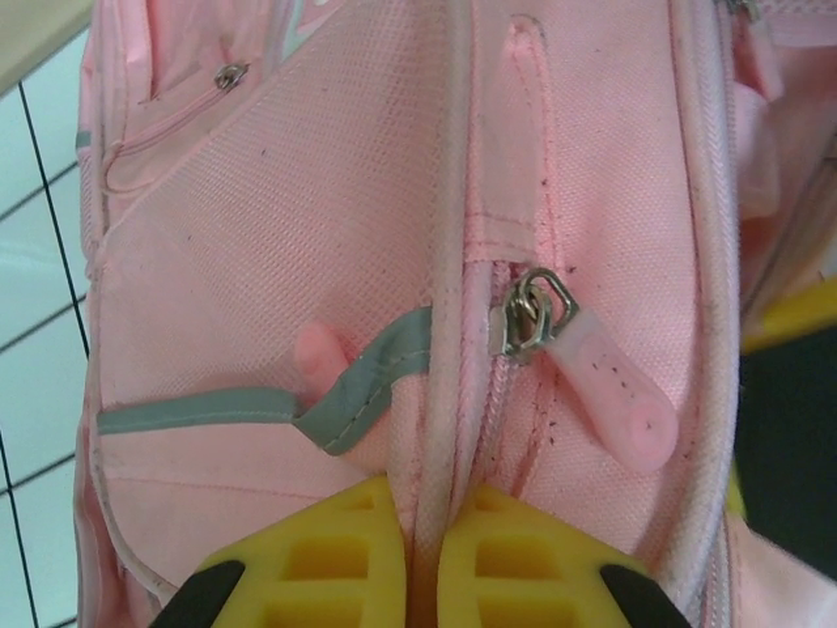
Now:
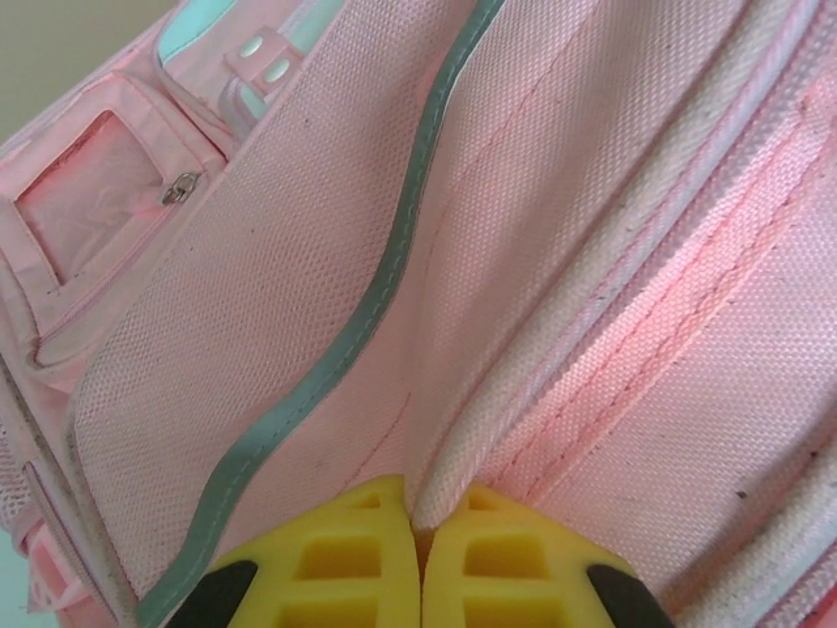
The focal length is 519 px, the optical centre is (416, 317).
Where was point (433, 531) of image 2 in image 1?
on the gripper
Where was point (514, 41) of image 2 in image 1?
out of view
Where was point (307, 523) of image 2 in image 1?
on the gripper
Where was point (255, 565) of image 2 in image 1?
on the gripper
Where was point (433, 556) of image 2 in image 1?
on the gripper
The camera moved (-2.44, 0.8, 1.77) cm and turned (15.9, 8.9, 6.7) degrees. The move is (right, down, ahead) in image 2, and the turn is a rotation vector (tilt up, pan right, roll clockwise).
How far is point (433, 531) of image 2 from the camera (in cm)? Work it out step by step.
Match in image 1: it moves with the camera, so can't triangulate
Depth by eye ≈ 7.2 cm
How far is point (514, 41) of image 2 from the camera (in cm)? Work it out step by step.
Match in image 1: out of view, so can't triangulate
Depth by eye ≈ 9.6 cm
